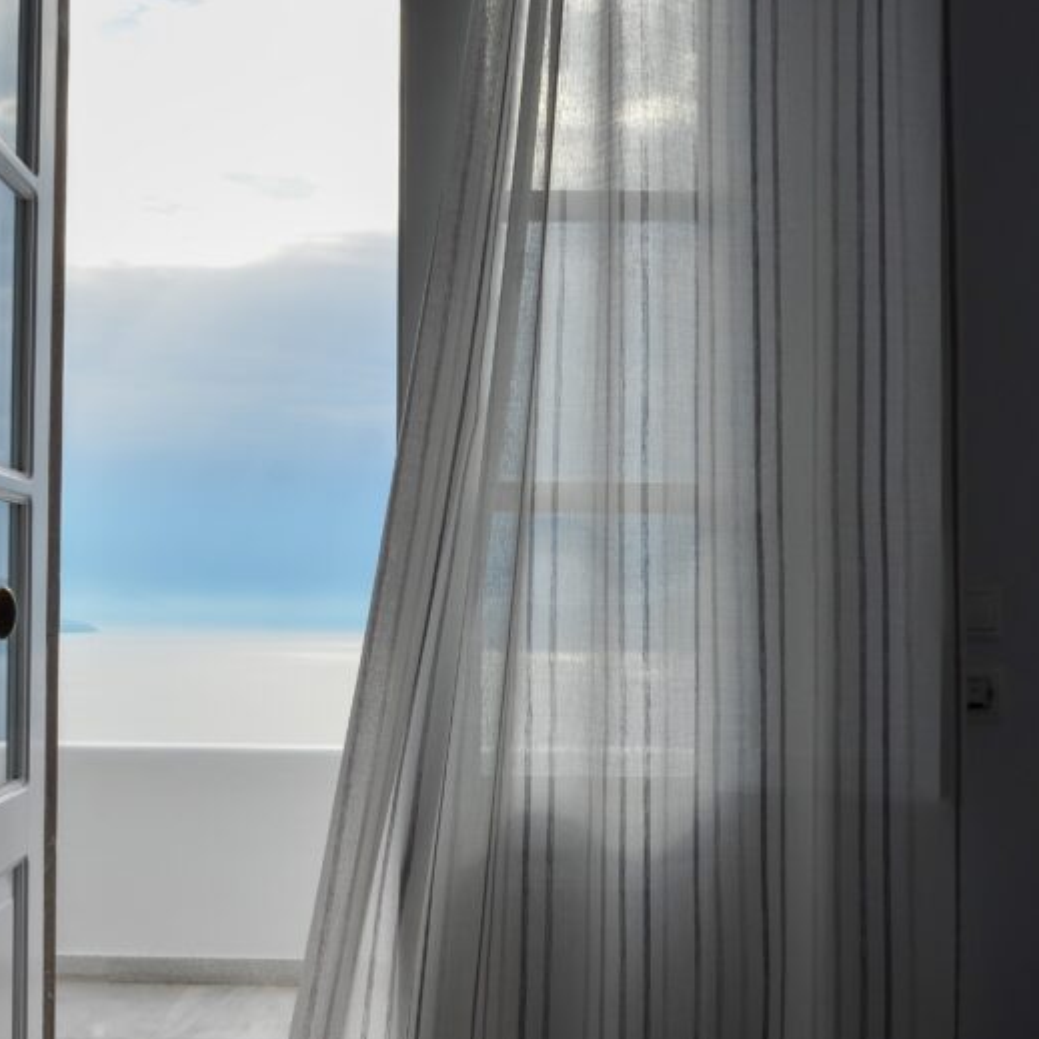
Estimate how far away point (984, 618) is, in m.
2.482
